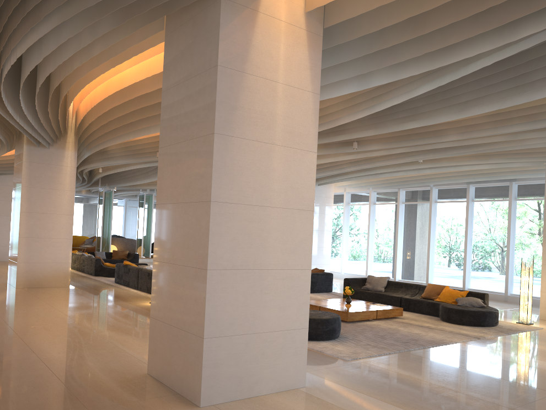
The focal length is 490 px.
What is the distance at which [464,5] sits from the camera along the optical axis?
14.9ft

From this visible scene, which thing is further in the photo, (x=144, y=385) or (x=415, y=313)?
(x=415, y=313)

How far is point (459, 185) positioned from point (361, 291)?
19.2ft

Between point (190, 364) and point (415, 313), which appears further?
point (415, 313)

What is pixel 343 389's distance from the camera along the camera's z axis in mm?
5070

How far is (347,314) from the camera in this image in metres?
9.03

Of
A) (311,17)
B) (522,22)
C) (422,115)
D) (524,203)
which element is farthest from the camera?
(524,203)

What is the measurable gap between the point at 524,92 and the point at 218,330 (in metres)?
4.90

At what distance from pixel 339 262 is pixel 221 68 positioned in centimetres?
1607

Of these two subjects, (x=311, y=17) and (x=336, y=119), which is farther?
(x=336, y=119)

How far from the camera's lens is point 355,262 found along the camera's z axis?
62.9 feet

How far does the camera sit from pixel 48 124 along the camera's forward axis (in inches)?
441

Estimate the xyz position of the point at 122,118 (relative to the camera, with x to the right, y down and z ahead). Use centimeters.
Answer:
(-305, -174, 1011)

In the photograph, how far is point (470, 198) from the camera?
15191 mm

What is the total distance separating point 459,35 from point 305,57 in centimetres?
153

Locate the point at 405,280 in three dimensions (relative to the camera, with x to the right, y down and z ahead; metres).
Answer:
(4.68, 2.67, 17.06)

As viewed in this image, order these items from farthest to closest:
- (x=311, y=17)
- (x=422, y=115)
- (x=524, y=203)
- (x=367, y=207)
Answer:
(x=367, y=207) → (x=524, y=203) → (x=422, y=115) → (x=311, y=17)

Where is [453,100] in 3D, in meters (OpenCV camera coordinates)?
(2.67, -1.55, 7.25)

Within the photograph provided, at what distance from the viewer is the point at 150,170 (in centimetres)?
1801

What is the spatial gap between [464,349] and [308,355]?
260 centimetres

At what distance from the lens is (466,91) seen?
7034 mm

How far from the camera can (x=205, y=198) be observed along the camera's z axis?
15.0 ft

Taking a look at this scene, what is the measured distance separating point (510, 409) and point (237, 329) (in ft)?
9.16
